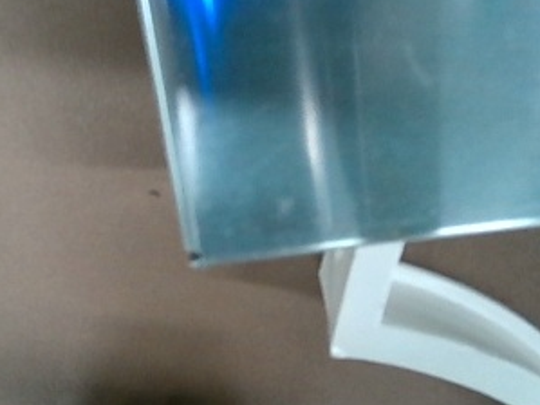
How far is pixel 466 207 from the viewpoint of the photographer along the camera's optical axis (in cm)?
9.0

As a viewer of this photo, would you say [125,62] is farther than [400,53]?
Yes

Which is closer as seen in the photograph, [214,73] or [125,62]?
[214,73]

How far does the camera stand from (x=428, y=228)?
9.1 cm

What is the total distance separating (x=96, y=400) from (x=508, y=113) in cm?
10.5

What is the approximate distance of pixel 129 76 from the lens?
122 millimetres

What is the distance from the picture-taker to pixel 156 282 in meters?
0.138

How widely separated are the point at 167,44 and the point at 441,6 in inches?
1.21

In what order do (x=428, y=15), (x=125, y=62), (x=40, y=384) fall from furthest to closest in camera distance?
(x=40, y=384) → (x=125, y=62) → (x=428, y=15)

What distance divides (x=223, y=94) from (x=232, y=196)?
1.3 centimetres

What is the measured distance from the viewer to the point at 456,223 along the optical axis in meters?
0.091

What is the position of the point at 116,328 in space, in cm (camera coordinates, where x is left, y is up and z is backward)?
(3.2, -2.6, -14.1)

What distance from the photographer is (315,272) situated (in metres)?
0.139

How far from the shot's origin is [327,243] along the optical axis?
0.300ft

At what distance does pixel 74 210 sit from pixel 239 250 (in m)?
0.052

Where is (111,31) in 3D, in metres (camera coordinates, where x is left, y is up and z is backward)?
(0.027, 0.029, -0.119)

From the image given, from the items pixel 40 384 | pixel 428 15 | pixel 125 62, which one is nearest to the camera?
pixel 428 15

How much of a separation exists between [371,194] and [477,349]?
4.5 cm

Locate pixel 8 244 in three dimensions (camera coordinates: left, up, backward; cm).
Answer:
(5.1, -0.8, -13.3)

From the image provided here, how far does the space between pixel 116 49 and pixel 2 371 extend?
0.074 meters

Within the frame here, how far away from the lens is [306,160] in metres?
0.087

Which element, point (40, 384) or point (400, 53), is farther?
point (40, 384)

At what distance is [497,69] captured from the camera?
8.4 cm
